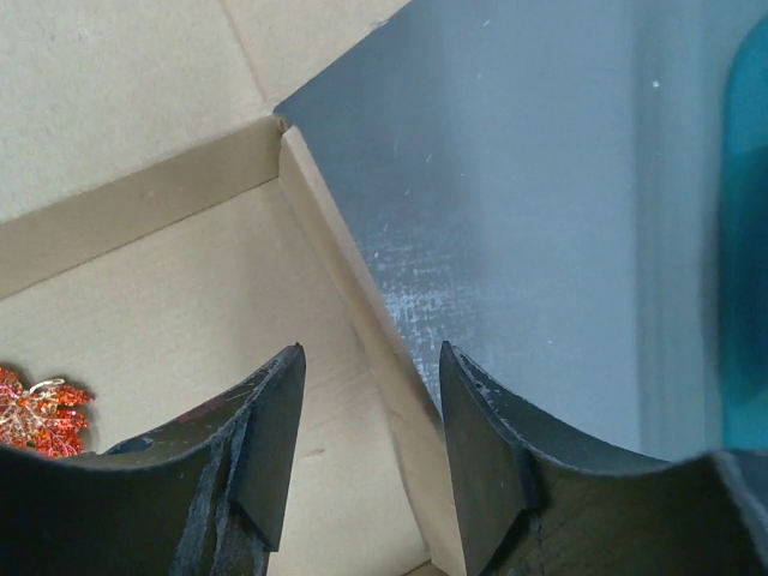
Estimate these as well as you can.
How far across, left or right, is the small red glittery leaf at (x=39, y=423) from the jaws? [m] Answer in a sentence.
For the fingers to line up with the small red glittery leaf at (x=39, y=423), the hand should shift 0.124 m left.
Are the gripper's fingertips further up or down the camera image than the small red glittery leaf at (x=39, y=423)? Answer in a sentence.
In the camera image, the gripper's fingertips appear further up.
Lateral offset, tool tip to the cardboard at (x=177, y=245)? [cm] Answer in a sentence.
The sideways correction needed to align the end effector with the cardboard at (x=177, y=245) is 7.7 cm left.
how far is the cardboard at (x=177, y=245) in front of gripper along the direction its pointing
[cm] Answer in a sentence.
The forward offset of the cardboard at (x=177, y=245) from the gripper's fingertips along the gripper's pointing direction is 5.2 cm.
